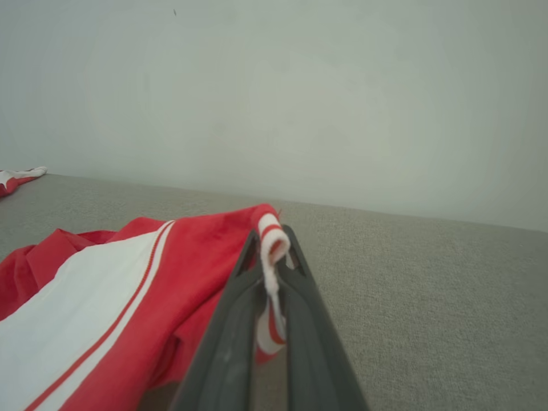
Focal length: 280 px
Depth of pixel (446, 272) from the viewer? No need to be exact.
27 centimeters.
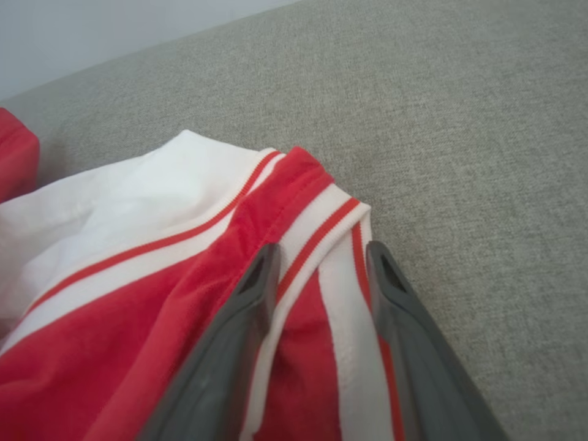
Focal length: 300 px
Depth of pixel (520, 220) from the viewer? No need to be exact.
10 centimeters.
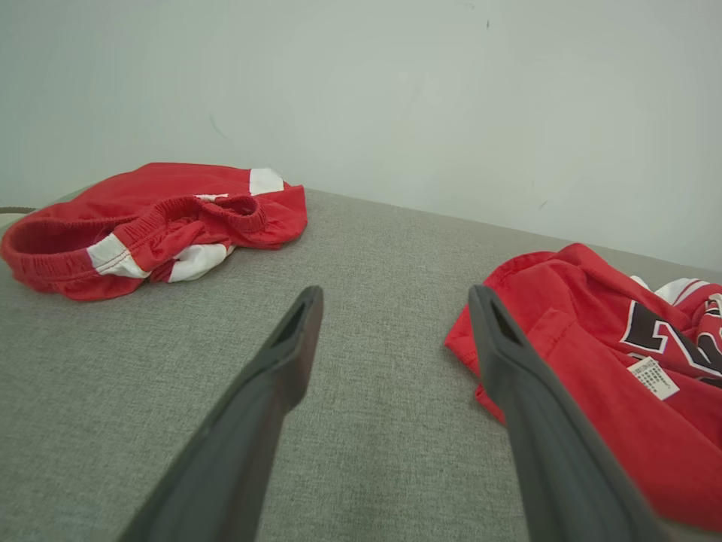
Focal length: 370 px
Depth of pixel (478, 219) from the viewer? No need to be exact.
63 centimeters.
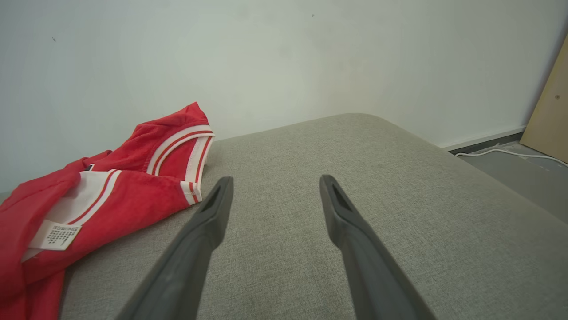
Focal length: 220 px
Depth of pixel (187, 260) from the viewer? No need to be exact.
6 centimeters.
